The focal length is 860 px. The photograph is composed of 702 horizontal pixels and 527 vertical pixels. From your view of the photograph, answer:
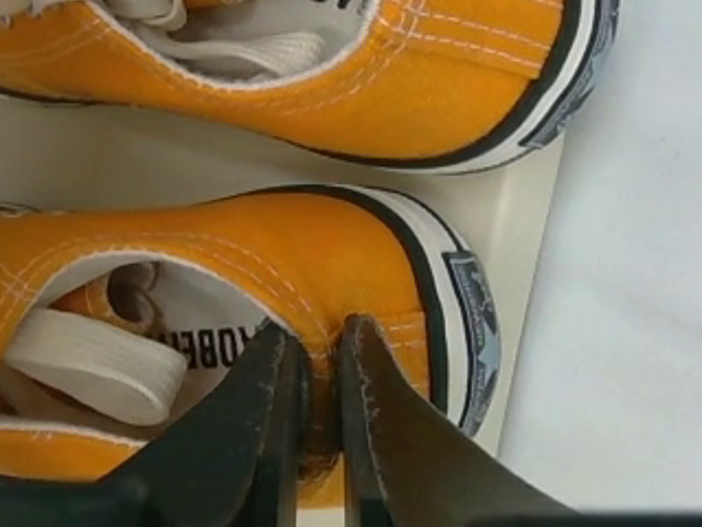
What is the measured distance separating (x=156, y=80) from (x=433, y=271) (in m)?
0.064

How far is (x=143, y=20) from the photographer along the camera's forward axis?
0.181m

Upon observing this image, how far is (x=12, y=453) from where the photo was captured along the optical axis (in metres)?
0.165

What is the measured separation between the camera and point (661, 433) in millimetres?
192

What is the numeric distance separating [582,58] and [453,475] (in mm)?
94

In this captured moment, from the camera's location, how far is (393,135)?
14.7cm

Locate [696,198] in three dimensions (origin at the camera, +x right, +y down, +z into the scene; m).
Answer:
(0.074, -0.014, 0.186)

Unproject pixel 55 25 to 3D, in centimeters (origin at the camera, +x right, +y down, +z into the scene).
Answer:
(-6.2, -5.0, 17.7)

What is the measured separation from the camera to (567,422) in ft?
0.670

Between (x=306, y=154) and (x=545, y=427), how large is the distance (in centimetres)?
8.6

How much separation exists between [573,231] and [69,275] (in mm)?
114

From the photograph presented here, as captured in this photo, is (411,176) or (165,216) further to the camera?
(411,176)

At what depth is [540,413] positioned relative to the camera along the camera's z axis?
20.8 centimetres

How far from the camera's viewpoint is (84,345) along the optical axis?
166mm

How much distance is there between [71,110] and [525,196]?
15.0cm

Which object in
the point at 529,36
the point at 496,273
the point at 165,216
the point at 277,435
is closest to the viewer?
the point at 277,435

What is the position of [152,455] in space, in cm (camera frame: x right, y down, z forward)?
(-2.0, 1.9, 8.7)

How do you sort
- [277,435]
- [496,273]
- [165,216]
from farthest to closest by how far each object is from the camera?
1. [496,273]
2. [165,216]
3. [277,435]

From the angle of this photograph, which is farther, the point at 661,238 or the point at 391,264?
the point at 661,238

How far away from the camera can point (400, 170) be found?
16.8 centimetres

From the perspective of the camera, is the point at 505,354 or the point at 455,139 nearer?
the point at 455,139

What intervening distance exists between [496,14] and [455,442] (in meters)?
0.071

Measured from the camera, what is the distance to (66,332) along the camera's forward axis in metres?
0.166
